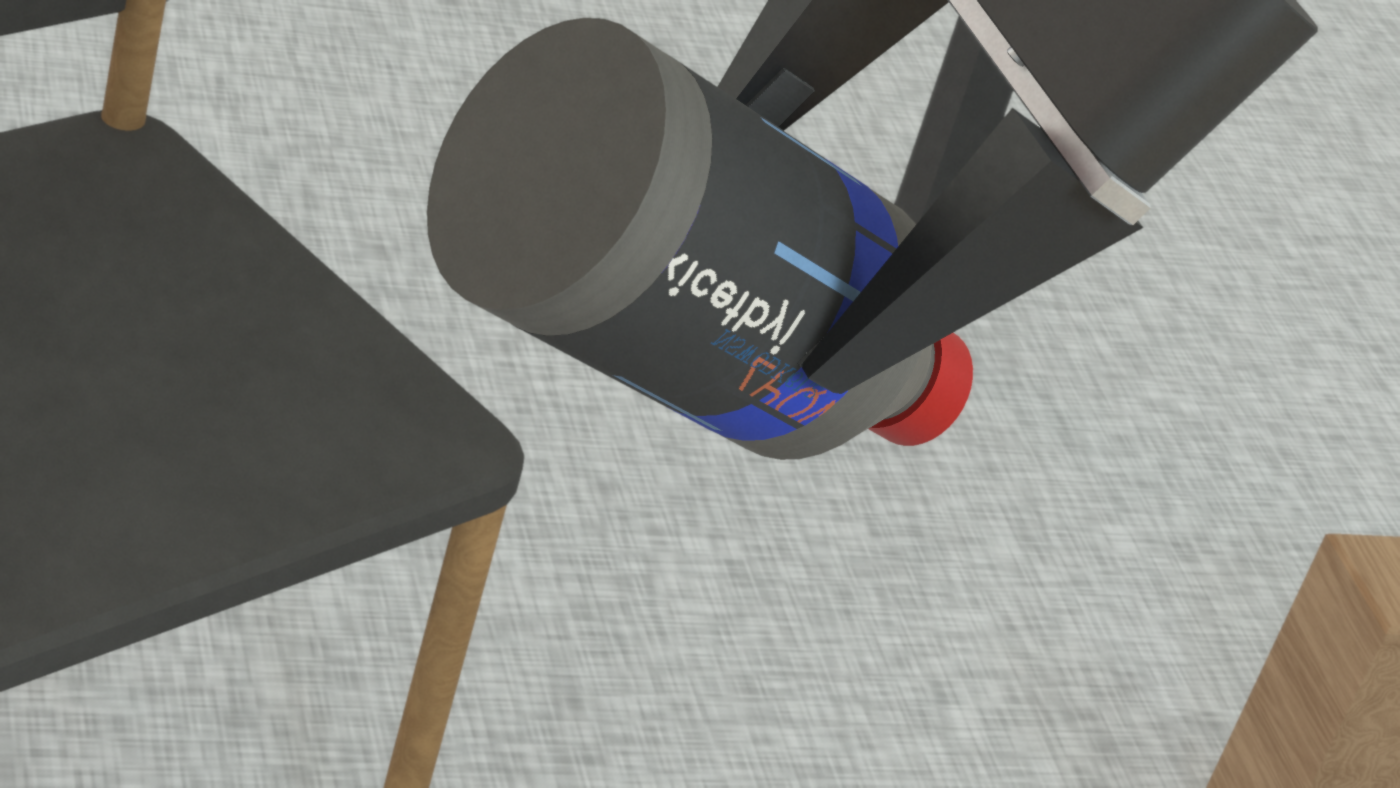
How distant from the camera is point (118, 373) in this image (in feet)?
5.795

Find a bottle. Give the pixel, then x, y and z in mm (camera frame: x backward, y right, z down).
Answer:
(674,243), at (-623, -5, -30)

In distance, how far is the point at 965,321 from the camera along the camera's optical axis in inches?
25.70

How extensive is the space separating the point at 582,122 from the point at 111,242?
128.1 centimetres

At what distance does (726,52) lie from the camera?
10.615ft

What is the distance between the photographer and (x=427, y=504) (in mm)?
1745

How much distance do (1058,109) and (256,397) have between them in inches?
47.28

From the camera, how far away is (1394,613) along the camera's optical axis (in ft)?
7.120

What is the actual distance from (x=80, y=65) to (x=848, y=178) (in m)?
2.318

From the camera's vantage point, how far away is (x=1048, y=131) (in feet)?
2.077

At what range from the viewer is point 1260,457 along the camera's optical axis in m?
2.864

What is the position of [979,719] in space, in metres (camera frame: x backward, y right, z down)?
(-2.451, 0.222, 0.259)

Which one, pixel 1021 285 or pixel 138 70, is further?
pixel 138 70

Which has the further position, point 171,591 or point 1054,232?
point 171,591

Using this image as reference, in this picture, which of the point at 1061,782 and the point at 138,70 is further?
the point at 1061,782

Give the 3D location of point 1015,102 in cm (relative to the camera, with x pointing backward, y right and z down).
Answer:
(-330.8, 33.8, -31.3)

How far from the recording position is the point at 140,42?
1936mm
